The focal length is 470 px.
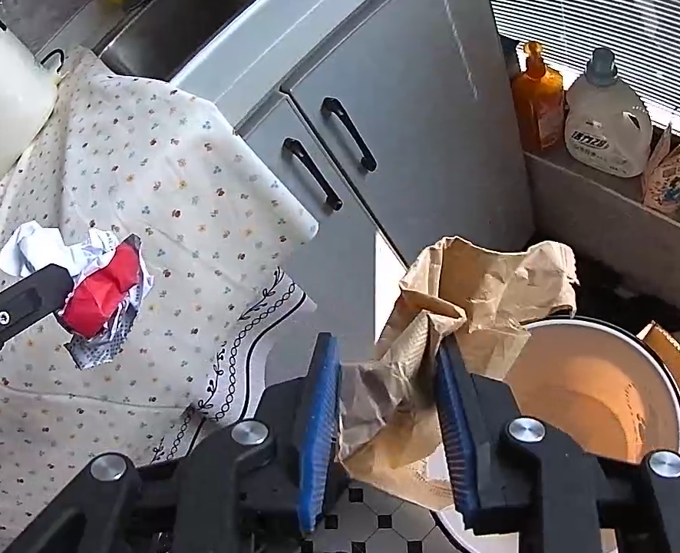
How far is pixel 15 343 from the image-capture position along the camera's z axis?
35.6cm

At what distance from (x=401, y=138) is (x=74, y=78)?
0.475m

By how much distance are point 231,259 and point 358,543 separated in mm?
900

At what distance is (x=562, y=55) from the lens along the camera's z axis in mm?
711

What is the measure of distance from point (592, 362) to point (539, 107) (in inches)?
19.37

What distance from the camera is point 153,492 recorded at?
7.2 centimetres

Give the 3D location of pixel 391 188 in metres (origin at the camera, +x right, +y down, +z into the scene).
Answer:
(0.069, -0.117, 0.622)

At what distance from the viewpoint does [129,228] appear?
1.221 ft

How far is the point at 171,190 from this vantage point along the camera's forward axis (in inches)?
15.01

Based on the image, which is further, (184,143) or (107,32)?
(107,32)

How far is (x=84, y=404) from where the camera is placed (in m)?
0.415

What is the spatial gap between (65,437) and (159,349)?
5.98 inches

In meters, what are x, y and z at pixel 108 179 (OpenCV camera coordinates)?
(-0.210, -0.082, 0.384)

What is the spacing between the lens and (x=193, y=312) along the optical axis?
44.4 centimetres

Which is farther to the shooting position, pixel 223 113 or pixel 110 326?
pixel 223 113

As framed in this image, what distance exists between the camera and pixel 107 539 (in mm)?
56

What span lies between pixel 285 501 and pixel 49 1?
0.917m

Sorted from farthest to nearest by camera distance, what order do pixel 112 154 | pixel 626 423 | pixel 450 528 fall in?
pixel 626 423
pixel 112 154
pixel 450 528

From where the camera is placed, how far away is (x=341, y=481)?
1083mm

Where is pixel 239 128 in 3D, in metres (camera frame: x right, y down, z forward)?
(-0.098, -0.139, 0.429)

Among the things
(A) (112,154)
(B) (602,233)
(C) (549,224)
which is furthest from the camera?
(C) (549,224)

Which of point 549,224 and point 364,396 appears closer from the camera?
point 364,396

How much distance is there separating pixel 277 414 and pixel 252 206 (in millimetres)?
362
